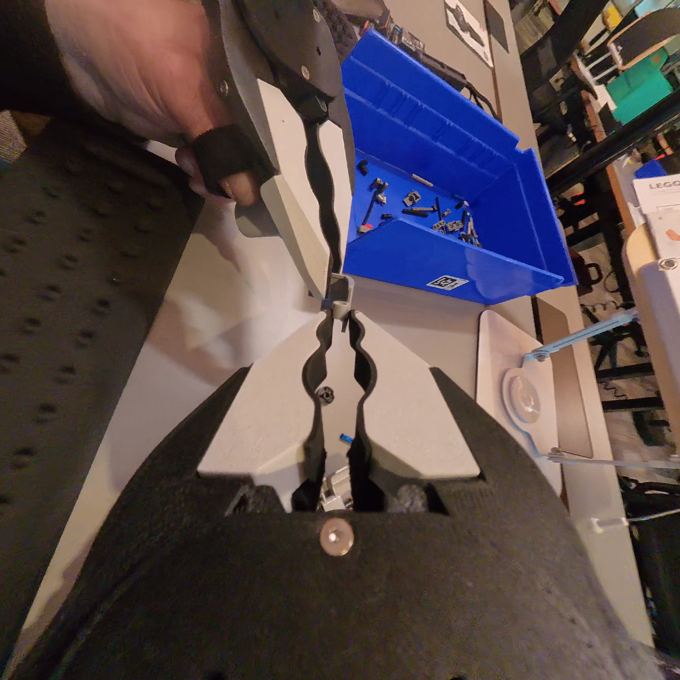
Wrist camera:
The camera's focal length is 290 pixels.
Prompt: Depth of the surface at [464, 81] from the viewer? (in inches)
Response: About 19.8 in

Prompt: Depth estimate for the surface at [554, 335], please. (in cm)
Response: About 49.3 cm

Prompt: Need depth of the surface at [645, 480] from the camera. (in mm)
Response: About 2147 mm

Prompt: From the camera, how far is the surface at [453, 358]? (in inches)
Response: About 13.8 in

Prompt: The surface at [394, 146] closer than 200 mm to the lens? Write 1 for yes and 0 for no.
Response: 0

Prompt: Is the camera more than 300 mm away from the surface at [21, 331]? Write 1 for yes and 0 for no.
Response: 0

